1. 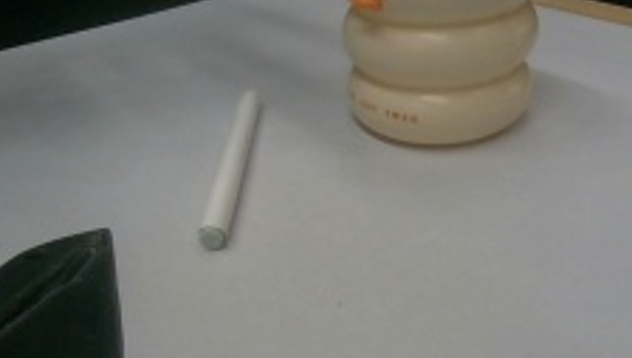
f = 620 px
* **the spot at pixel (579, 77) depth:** 387 millimeters
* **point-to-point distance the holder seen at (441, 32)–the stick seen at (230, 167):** 124 millimeters
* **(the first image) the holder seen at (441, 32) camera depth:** 293 millimeters
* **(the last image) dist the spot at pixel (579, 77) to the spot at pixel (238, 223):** 243 millimeters
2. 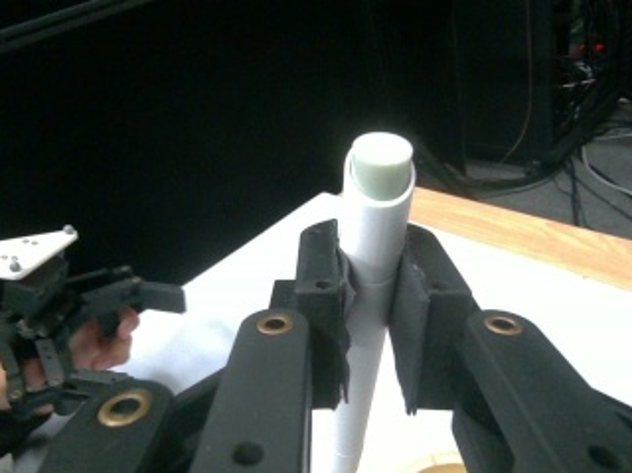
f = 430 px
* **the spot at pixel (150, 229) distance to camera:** 1170 millimeters
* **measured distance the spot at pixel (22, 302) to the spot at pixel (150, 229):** 893 millimeters
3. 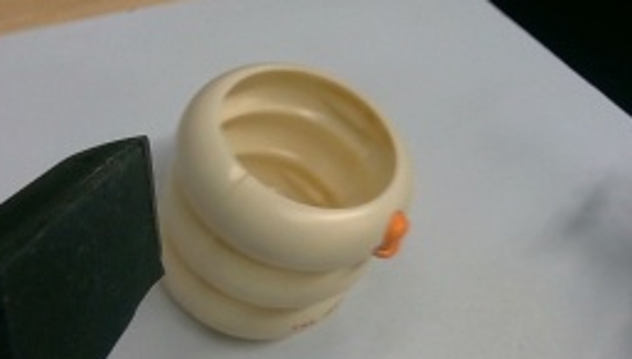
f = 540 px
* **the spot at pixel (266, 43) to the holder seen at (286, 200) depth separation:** 218 millimeters
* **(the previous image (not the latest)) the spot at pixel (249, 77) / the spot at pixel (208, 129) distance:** 197 millimeters
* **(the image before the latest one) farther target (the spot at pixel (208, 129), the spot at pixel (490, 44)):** the spot at pixel (490, 44)
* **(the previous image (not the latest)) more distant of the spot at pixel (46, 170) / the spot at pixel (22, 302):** the spot at pixel (46, 170)
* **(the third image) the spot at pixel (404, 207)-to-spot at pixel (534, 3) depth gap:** 618 millimeters
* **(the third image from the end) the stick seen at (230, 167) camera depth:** 319 millimeters
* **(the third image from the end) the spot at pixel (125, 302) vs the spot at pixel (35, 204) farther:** the spot at pixel (35, 204)
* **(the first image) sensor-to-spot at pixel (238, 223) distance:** 288 millimeters
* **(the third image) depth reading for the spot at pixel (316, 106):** 261 millimeters
